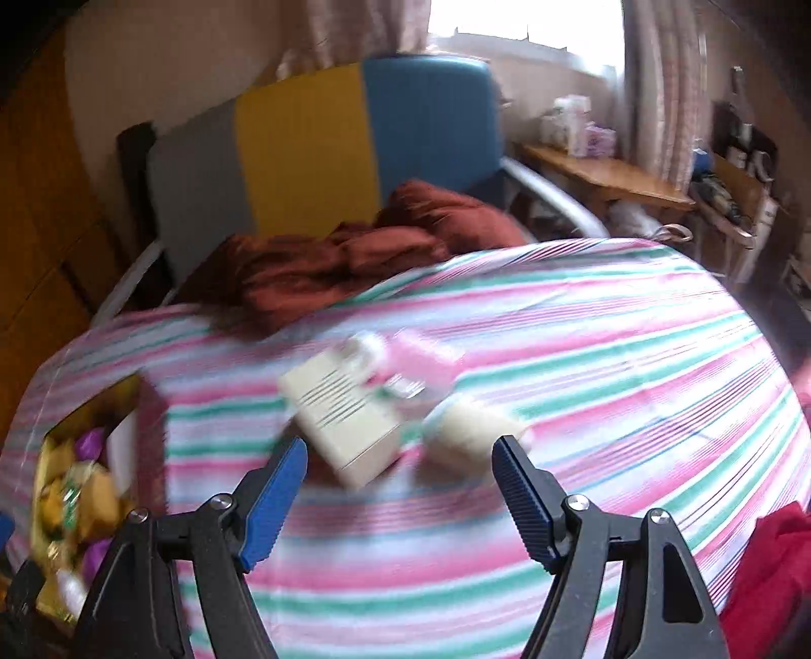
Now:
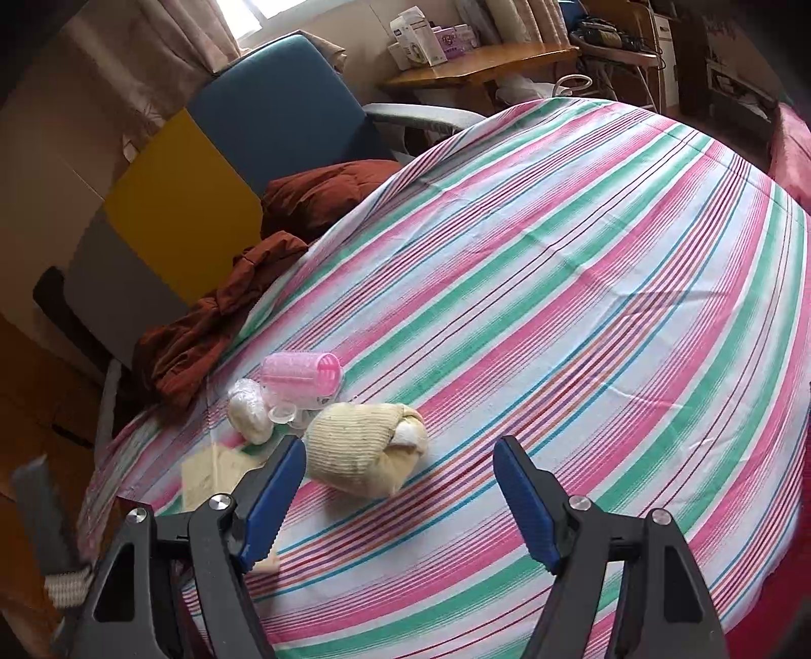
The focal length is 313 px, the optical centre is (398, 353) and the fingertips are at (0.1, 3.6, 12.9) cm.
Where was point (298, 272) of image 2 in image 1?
[432, 275]
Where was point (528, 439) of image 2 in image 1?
[582, 480]
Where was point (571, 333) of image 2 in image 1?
[625, 424]
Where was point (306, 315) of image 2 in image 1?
[433, 313]
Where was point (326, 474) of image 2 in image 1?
[450, 449]
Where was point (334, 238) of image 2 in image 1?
[474, 266]
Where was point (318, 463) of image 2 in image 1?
[449, 439]
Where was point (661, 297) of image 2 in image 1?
[682, 428]
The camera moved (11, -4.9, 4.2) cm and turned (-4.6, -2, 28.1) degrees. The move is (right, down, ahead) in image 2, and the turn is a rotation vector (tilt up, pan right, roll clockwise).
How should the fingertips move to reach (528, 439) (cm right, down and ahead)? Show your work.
Match in image 1: (582, 480)
Lens distortion: too large to triangulate
Depth by eye ≈ 16.5 cm
Right of the camera ≈ 7.5 cm
Down from the camera ≈ 5.0 cm
Offset = (right, down, depth) − fingertips = (7.5, 5.0, 16.5) − (0.1, 3.6, 12.9) = (7.4, 1.4, 3.6) cm
Between the fingers? no
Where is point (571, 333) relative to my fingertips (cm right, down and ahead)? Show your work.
Match in image 1: (625, 424)
Lens distortion: too large to triangulate
Depth by eye ≈ 18.4 cm
Right of the camera ≈ 11.5 cm
Down from the camera ≈ -1.3 cm
Offset = (right, down, depth) − fingertips = (11.5, -1.3, 18.4) − (0.1, 3.6, 12.9) = (11.4, -4.9, 5.5) cm
Between the fingers? no
